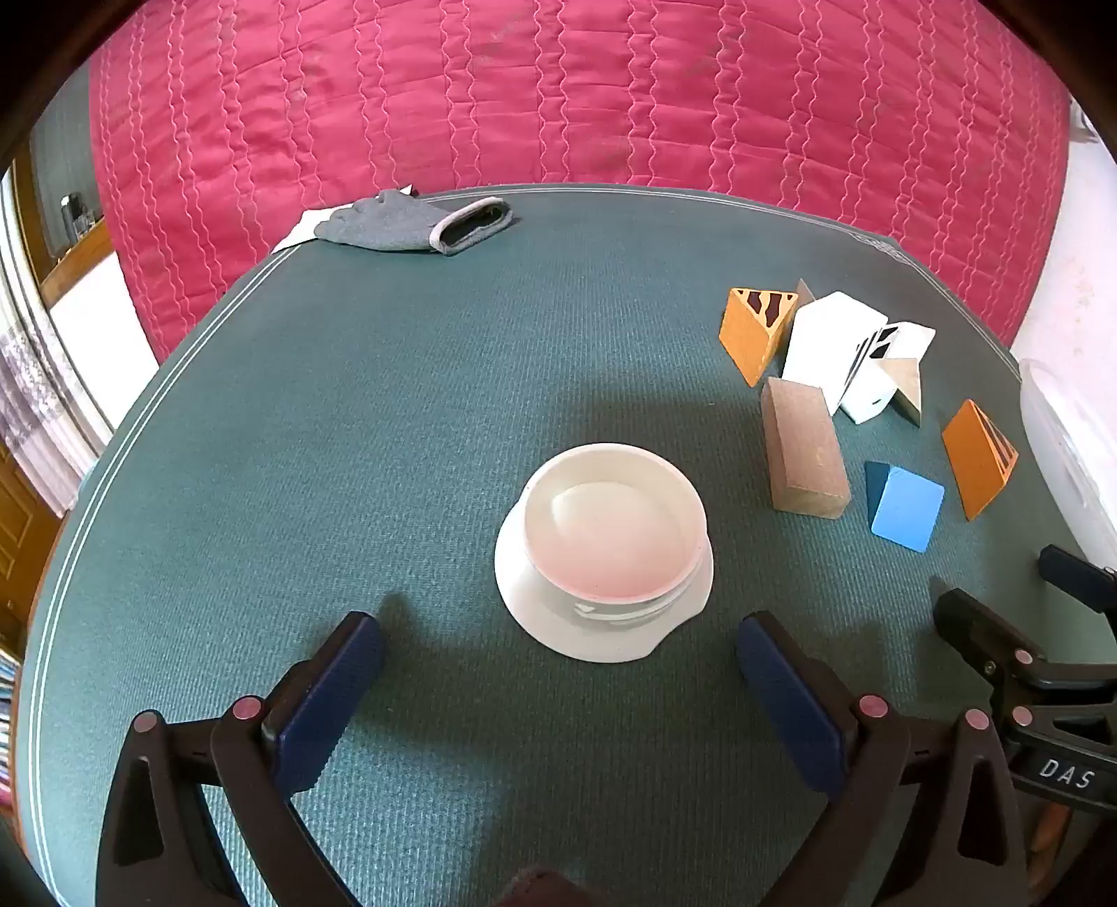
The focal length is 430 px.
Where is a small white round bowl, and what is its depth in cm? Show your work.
Location: (614, 524)
Opposite edges: (524, 530), (705, 518)
Span in the image = √((705 − 524)² + (530 − 518)²) = 181 px
Physical span ≈ 4.5 cm
Depth = focal length × physical span / span in the image = 430 × 4.5 / 181 = 10.7 cm
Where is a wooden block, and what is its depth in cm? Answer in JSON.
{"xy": [801, 442], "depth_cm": 13.7}
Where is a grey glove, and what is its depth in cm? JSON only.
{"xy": [393, 222], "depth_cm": 28.3}
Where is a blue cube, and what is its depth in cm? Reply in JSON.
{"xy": [905, 501], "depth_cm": 12.2}
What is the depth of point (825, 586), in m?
0.119
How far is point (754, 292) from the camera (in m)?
0.173
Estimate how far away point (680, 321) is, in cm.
20.7
